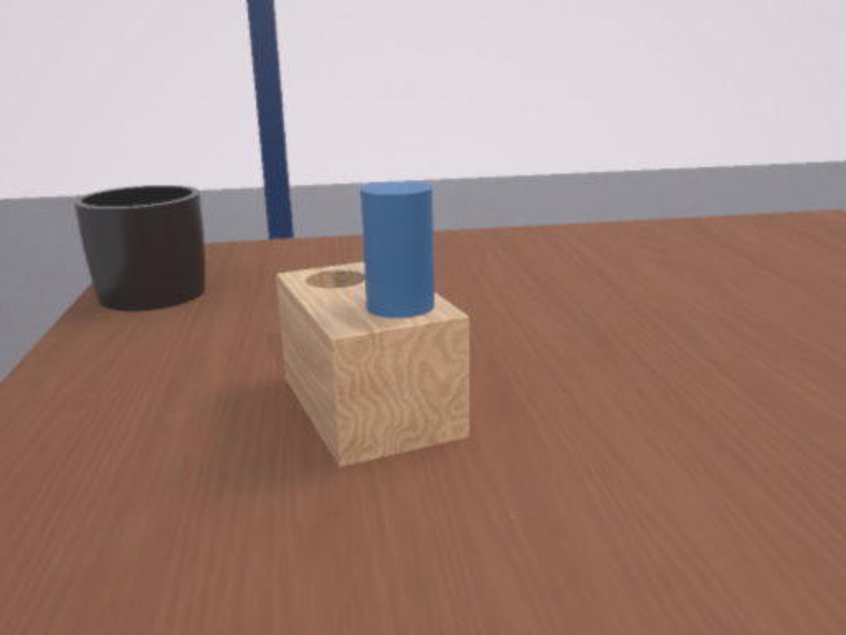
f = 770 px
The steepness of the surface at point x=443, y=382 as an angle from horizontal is 90 degrees.
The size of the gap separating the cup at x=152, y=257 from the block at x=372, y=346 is 0.117 metres.
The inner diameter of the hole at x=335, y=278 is 0.024 metres.
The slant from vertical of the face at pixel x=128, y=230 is 1 degree.
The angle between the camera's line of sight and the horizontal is 20 degrees.
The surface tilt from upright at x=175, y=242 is 2 degrees.
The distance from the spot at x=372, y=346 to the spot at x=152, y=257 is 0.197 metres.
